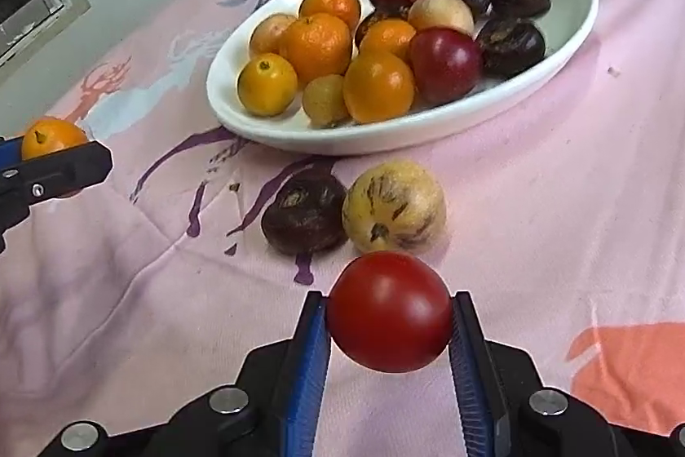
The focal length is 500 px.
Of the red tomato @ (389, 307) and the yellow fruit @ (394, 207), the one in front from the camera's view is the red tomato.
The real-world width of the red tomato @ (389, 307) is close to 3 centimeters.
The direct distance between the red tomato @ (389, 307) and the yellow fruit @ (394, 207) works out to 8 centimeters.
